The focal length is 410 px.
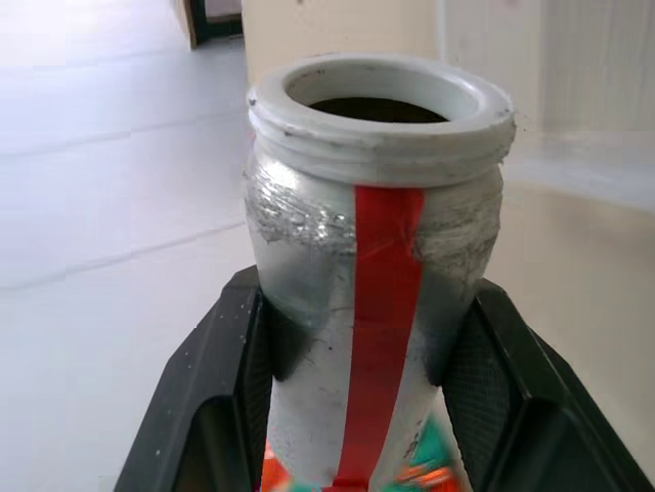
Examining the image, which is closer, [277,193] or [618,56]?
[277,193]

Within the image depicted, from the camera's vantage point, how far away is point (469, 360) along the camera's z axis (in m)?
0.07

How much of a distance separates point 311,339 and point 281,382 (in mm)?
20

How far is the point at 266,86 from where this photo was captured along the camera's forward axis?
0.209ft

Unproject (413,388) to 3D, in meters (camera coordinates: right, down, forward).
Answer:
(0.017, 0.028, 0.078)

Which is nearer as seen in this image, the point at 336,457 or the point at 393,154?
the point at 393,154

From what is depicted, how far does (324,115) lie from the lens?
0.182 ft

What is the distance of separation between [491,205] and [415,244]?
0.048ft

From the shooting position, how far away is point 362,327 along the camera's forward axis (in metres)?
0.07

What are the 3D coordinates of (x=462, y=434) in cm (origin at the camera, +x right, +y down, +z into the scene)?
(2.6, 3.6, 7.7)

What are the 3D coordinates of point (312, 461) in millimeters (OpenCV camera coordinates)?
(-3, 51, 95)

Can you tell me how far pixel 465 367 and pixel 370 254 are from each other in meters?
0.03

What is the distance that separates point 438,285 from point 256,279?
0.117 feet

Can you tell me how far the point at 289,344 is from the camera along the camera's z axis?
0.07 m

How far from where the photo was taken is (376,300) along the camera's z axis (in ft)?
0.20

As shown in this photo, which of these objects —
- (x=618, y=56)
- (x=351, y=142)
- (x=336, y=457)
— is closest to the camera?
(x=351, y=142)

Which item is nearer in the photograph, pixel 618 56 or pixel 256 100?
pixel 256 100

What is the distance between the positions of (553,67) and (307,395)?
0.601ft

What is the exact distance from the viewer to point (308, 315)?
0.219 ft

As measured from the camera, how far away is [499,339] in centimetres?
6.6

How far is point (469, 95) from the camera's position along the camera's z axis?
0.07 metres

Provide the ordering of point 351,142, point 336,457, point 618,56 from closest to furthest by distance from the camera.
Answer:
1. point 351,142
2. point 336,457
3. point 618,56
